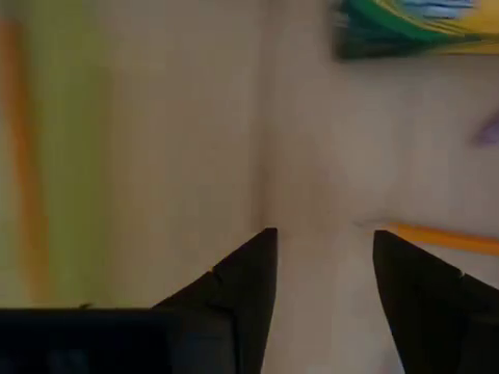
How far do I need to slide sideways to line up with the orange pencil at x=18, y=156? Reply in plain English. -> Roughly 129 mm left for the orange pencil at x=18, y=156.
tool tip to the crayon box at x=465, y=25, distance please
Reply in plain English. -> The gap is 109 mm.
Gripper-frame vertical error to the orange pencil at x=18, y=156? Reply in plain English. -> The up/down offset of the orange pencil at x=18, y=156 from the tool axis, in the tool frame, is 21 mm up.
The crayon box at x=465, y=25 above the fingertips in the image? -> Yes.
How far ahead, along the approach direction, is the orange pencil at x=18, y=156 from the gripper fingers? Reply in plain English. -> Approximately 39 mm.
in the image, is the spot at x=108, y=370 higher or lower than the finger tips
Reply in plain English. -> In the image, the spot at x=108, y=370 appears lower than the finger tips.
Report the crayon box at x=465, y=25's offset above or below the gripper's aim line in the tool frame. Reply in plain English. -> In the end effector's frame, the vertical correction needed to align with the crayon box at x=465, y=25 is 72 mm up.
